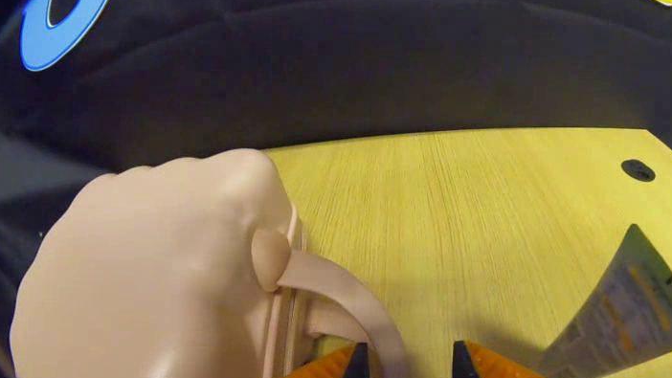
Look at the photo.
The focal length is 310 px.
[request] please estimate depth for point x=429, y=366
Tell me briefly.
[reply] Roughly 181mm.
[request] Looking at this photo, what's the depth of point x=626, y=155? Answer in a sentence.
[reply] I'd estimate 299mm.
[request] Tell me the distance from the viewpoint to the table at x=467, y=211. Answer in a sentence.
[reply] The camera is 302mm from the table at x=467, y=211.
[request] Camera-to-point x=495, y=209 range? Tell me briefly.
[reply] Depth: 293mm.
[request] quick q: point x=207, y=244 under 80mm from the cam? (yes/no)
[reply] No
